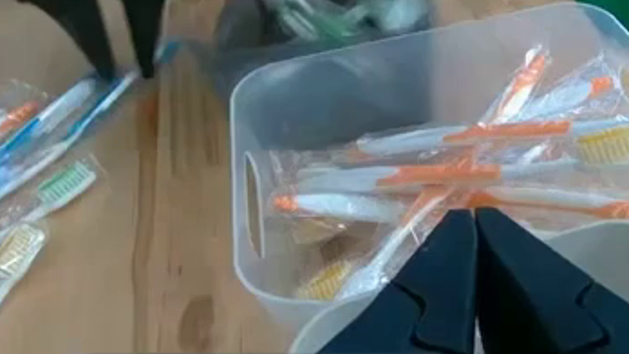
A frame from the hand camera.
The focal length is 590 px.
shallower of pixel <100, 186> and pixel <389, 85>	Pixel <389, 85>
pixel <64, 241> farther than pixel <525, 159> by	5 inches
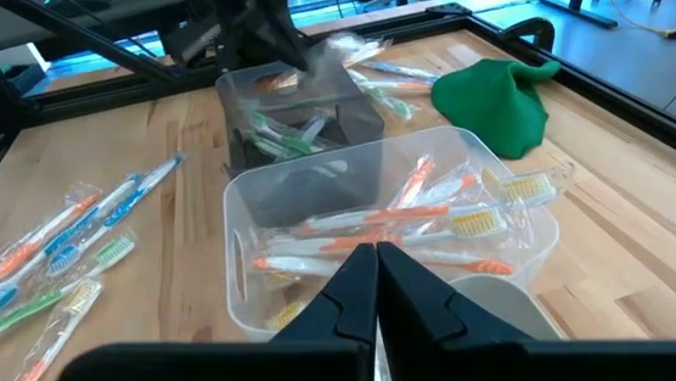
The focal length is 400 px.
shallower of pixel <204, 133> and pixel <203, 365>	Pixel <203, 365>
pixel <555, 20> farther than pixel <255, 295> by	112 inches
